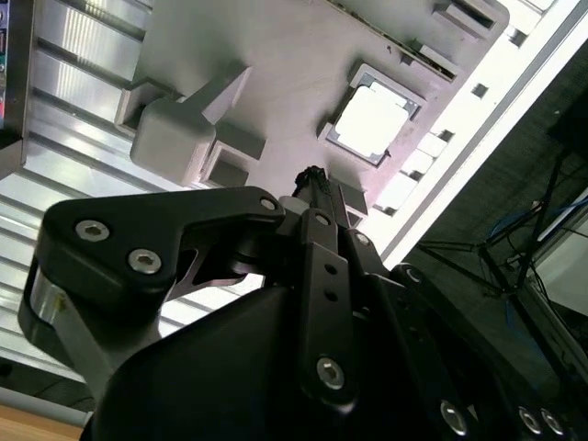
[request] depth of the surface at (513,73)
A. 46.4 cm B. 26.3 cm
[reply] B
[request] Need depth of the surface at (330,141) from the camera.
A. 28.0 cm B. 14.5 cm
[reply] A
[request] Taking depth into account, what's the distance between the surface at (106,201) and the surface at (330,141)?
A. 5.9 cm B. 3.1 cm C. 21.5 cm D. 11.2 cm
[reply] C
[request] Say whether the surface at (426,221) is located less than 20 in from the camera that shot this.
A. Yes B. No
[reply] A
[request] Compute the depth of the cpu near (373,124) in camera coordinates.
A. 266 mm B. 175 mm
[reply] A
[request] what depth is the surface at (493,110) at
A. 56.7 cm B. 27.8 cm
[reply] B
